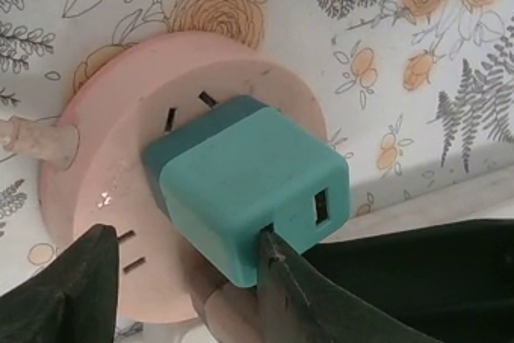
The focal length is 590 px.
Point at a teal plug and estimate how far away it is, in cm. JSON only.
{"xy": [241, 173], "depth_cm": 15.4}
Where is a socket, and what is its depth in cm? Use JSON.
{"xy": [171, 77], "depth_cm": 17.0}
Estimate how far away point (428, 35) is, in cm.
26.5
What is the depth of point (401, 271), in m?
0.170
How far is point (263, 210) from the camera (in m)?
0.146
